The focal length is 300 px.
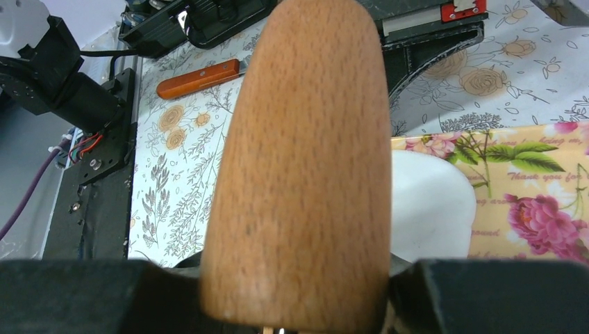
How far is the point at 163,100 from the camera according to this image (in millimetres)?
398

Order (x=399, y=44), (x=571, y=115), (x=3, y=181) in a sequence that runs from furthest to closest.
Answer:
(x=3, y=181), (x=571, y=115), (x=399, y=44)

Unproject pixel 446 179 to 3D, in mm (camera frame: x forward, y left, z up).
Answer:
(194, -97, -6)

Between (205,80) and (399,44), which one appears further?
(205,80)

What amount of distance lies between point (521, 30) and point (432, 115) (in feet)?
0.329

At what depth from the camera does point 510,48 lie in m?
0.232

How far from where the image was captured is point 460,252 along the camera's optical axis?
0.175 meters

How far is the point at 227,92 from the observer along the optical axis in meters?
0.350

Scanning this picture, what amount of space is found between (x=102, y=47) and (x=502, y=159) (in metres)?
0.677

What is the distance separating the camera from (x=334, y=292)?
50mm

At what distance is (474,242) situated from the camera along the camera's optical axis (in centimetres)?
17.6

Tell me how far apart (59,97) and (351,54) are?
15.90 inches

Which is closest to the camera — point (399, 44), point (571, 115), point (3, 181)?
point (399, 44)

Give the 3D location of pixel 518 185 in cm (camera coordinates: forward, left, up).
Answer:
(18.0, -13.4, -0.9)

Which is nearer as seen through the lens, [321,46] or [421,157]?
[321,46]

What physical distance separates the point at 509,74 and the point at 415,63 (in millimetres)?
100

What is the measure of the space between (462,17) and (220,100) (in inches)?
10.30

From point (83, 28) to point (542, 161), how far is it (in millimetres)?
772

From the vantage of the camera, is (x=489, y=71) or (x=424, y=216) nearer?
(x=424, y=216)

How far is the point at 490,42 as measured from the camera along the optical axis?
24.1 centimetres

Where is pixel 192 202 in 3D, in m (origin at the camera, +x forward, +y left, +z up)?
(0.288, 0.100, -0.031)

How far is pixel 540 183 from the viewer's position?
0.577 ft

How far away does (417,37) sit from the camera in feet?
0.538
